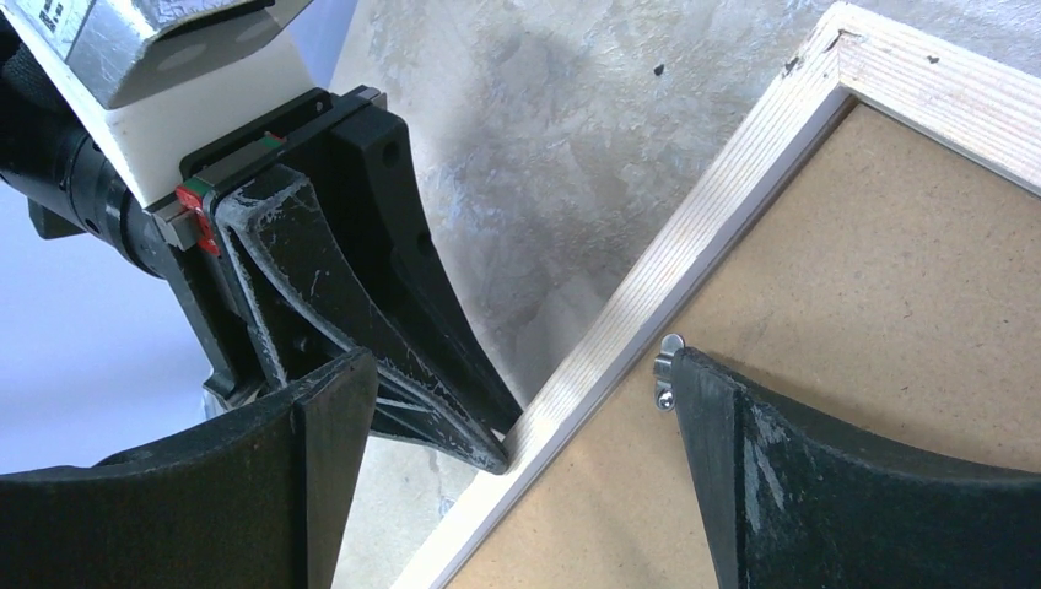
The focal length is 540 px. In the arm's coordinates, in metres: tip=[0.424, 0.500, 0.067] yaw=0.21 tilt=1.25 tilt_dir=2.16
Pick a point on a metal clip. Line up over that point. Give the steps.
Metal clip: at (667, 372)
Where the gripper would land: (595, 362)
Error right in the picture: about 0.022 m
Error up in the picture: about -0.004 m
Picture right, in the arm's axes = (cos(yaw), sin(yaw)) = (cos(0.21), sin(0.21)) = (0.978, 0.208)
Picture up, in the arm's axes = (-sin(yaw), cos(yaw)) = (-0.208, 0.978)
Move = error right * picture right + error up * picture up = 0.022 * (0.978, 0.208) + (-0.004) * (-0.208, 0.978) = (0.022, 0.001) m
New position = tip + move = (0.424, 0.500) + (0.022, 0.001) = (0.446, 0.501) m
Length of the move = sqrt(0.022^2 + 0.001^2) = 0.022 m
Lined up to begin with (within 0.02 m)? 0.022 >= 0.02, so no
